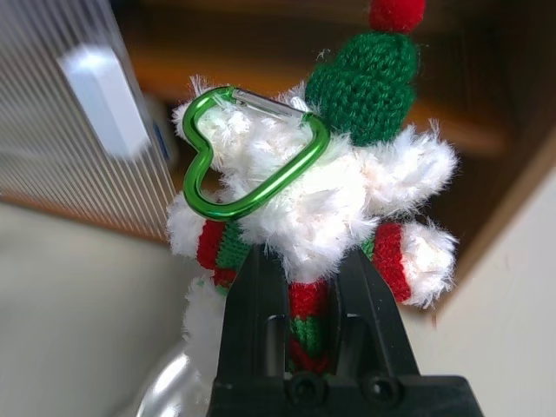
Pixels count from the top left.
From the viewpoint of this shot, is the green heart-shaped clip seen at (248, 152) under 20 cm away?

Yes

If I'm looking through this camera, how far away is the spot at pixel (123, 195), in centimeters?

Approx. 29.2 cm

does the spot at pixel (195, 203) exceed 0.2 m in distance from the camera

No

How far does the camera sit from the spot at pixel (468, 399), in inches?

Approx. 2.3 in

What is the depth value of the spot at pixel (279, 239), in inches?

Approx. 3.1 in

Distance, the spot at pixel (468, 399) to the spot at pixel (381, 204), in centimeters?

Approx. 5.1 cm

